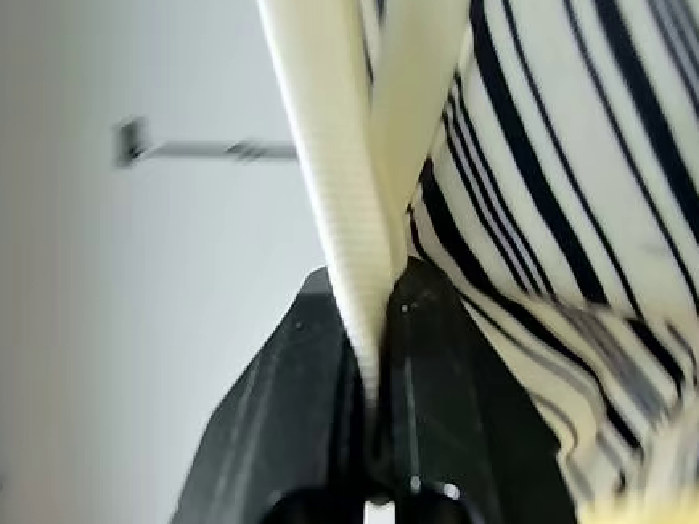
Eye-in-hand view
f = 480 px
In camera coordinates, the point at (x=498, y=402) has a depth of 5.9 cm.
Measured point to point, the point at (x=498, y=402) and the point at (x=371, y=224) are 2.9 cm apart.
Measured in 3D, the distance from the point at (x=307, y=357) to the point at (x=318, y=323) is 0.6 cm.
